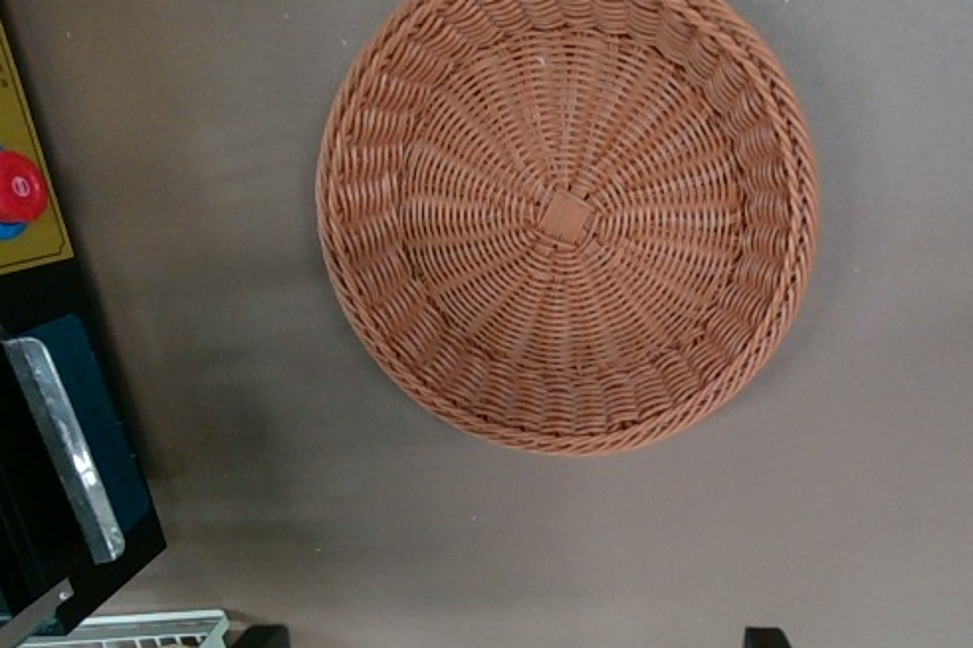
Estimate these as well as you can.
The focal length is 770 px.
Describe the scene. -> A round, brown wicker basket sits empty on a plain grey-brown surface, cut off slightly by the top of the photo. Along the left edge are a yellow panel with a red knob-like part and a dark object with a silver handle-like bar. Part of a pale slatted item shows at the bottom left, and two dark gripper tips poke in at the bottom.
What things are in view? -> A round wicker basket, a yellow panel with a red knob-like part, a dark object with a silver bar, a pale slatted item and two dark gripper tips.
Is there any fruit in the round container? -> No, the round container is empty.
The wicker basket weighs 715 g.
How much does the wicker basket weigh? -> 715 g
sideways offset the point located at <569, 199> vs gripper -> 0.8 cm to the right
